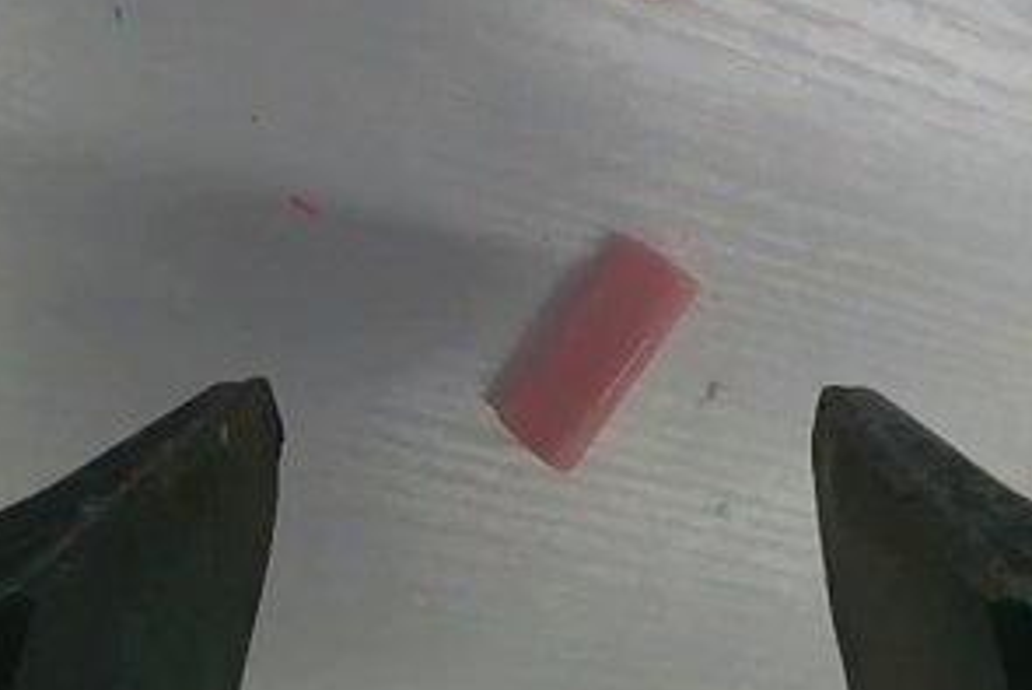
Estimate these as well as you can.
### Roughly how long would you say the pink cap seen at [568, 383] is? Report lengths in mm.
I'd guess 30 mm.

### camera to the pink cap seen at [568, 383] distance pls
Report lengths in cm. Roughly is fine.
About 18 cm.

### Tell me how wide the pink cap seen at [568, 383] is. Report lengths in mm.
About 13 mm across.

